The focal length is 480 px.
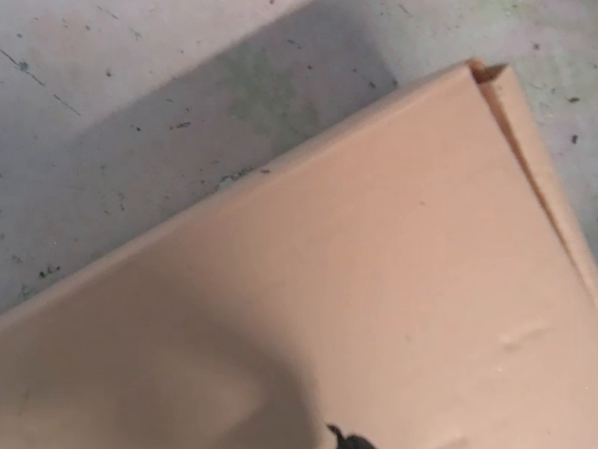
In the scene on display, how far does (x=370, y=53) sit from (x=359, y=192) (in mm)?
61

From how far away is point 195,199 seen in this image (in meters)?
0.14

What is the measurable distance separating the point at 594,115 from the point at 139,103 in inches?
5.32

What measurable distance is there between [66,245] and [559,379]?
0.411 ft

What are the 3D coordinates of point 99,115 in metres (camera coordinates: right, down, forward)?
(-0.060, -0.030, 0.133)

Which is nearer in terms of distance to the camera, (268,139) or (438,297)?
(438,297)

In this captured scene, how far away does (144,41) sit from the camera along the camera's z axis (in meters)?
0.13

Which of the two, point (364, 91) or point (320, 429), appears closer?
point (320, 429)

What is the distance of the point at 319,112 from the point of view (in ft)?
0.49

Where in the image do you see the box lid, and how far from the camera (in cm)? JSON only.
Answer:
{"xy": [303, 295], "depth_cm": 10.6}

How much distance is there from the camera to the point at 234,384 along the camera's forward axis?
4.11 inches

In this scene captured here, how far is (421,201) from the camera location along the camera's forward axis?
111 mm

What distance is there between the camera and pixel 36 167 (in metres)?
0.13

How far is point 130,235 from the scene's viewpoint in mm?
141

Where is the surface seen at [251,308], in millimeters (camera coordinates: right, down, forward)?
(-11, 17, 104)

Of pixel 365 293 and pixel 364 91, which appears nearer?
pixel 365 293

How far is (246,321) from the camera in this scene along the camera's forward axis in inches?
4.08
